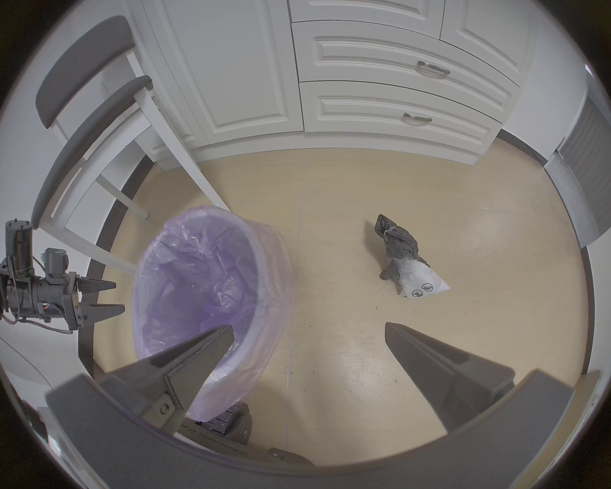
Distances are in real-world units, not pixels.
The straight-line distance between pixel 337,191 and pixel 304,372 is 0.511 meters.
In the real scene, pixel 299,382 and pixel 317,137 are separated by 0.769 meters, point to point.
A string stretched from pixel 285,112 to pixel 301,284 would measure 0.553 meters.
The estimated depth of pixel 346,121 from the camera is 0.480 meters.
